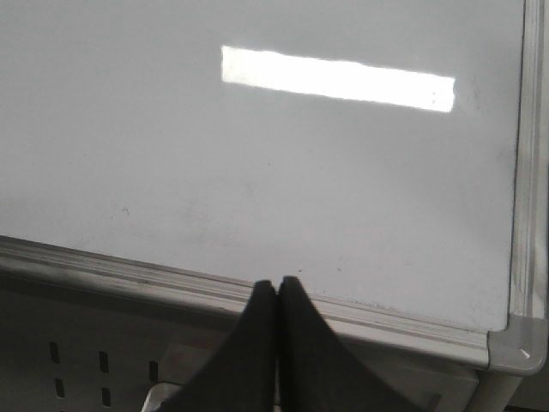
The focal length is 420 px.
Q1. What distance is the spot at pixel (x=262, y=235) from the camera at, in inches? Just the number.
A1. 9.4

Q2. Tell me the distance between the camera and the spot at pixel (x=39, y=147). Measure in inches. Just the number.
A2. 9.9

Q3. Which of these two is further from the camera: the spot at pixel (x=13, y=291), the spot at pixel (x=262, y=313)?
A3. spot at pixel (x=13, y=291)

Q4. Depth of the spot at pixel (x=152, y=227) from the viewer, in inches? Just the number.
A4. 9.5

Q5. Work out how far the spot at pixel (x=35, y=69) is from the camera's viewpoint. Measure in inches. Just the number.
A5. 10.4

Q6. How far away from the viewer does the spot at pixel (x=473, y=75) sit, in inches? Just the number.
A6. 10.1

